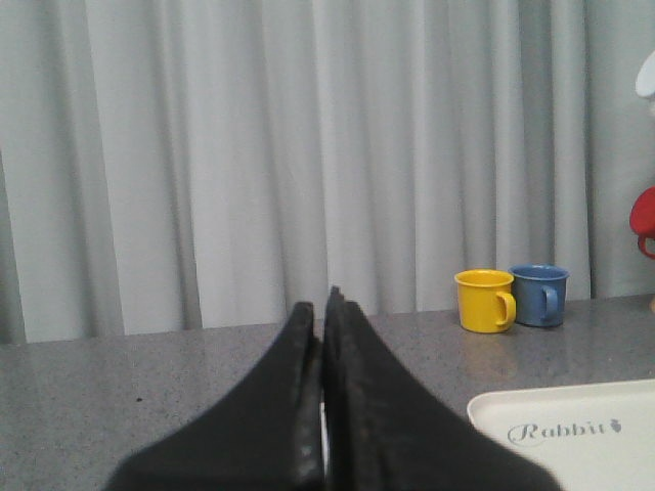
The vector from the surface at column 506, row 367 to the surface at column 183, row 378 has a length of 380 mm.
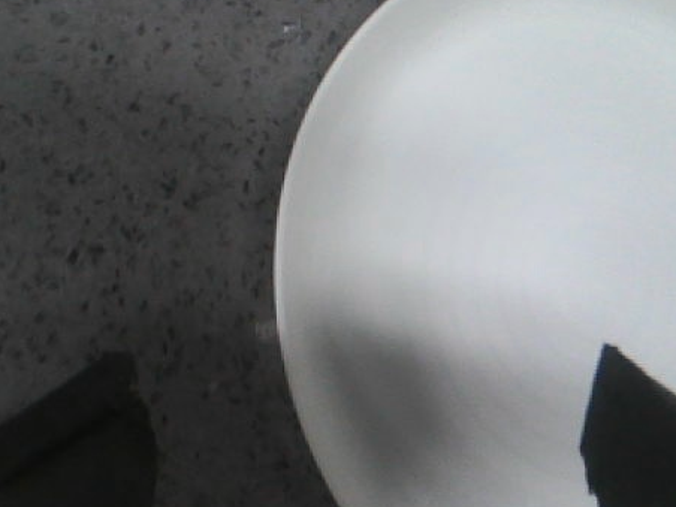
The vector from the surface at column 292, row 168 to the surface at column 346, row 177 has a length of 19 mm.
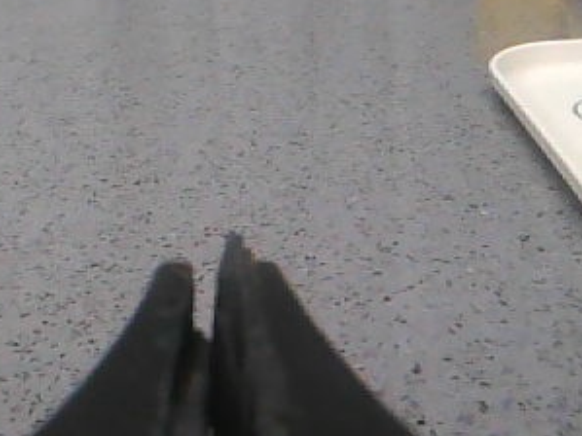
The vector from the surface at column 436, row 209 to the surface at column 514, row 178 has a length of 38 mm.
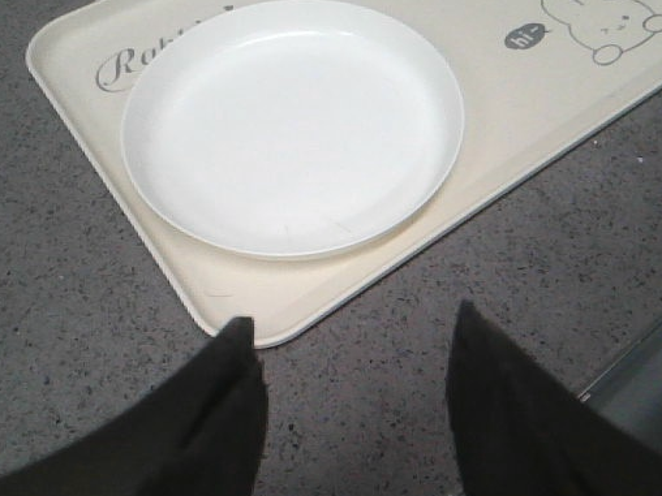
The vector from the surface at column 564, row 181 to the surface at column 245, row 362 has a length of 274 mm.
